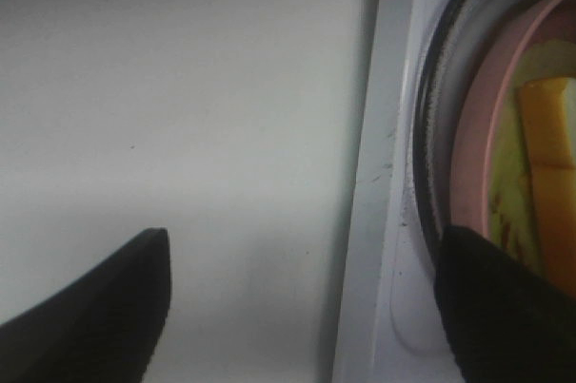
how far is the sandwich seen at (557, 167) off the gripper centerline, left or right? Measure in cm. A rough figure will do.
right by 11 cm
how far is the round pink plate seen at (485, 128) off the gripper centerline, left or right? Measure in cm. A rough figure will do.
right by 8 cm
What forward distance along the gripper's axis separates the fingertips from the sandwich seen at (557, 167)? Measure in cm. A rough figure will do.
9 cm
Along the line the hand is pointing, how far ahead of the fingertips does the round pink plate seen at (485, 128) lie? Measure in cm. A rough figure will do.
9 cm
